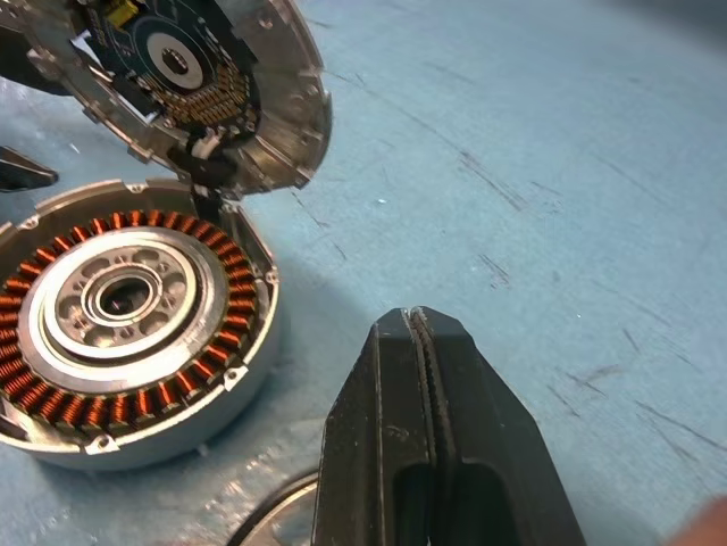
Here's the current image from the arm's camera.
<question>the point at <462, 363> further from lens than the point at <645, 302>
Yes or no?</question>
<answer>no</answer>
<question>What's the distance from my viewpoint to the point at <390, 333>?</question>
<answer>8.2 centimeters</answer>
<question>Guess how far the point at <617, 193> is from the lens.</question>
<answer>23.3 centimeters</answer>
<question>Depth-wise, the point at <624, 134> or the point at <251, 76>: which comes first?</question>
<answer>the point at <251, 76></answer>
